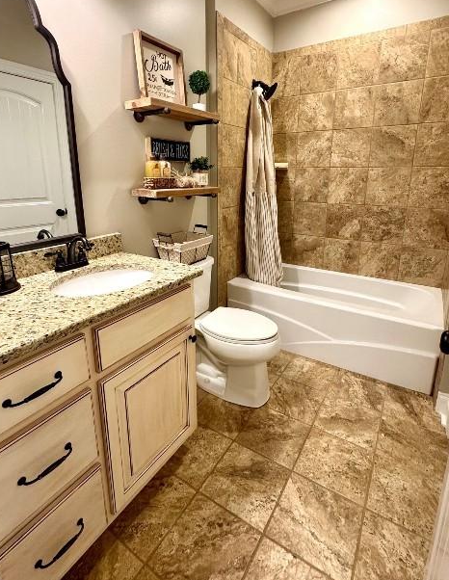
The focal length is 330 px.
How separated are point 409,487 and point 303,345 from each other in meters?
1.06

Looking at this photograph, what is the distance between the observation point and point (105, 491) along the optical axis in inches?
45.2

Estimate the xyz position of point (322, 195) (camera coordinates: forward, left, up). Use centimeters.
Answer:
(279, -83, 82)

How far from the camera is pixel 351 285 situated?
9.22 feet

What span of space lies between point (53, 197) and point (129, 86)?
706mm

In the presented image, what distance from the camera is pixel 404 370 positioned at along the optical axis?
212cm

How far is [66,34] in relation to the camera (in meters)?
1.24

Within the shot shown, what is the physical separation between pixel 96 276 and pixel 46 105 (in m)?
0.71

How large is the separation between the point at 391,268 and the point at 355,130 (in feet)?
3.68

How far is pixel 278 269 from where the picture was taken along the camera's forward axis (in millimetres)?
2757

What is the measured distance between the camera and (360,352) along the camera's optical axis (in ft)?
7.34

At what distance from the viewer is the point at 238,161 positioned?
246cm

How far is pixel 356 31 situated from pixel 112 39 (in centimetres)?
192

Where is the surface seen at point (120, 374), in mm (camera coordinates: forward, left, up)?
(1105, 349, -279)

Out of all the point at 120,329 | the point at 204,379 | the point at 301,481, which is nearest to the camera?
the point at 120,329

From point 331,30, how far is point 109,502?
3.24m

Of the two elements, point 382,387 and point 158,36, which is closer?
point 158,36

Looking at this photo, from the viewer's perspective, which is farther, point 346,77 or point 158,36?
point 346,77

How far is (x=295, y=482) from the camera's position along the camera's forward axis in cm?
151

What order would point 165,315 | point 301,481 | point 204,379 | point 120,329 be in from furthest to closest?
point 204,379
point 301,481
point 165,315
point 120,329

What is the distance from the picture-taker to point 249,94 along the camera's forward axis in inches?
94.7

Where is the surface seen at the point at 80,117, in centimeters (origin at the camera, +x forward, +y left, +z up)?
(136, 63, 75)

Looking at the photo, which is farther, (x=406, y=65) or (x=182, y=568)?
(x=406, y=65)
